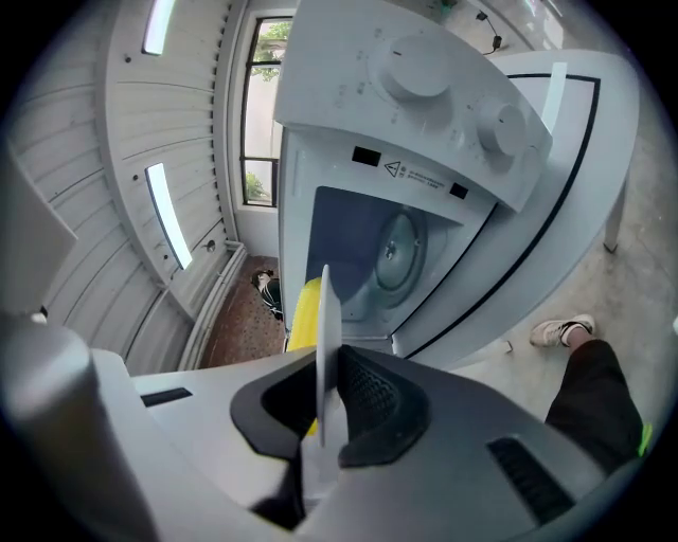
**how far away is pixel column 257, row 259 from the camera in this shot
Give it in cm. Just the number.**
352.1

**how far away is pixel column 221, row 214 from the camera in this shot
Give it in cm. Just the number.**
271.7

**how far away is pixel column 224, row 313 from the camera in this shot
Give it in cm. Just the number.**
246.7

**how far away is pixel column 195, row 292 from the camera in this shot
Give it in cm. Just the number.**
220.3

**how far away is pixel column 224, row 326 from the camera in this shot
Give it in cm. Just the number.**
231.3

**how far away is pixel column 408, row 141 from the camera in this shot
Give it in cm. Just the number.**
8.5

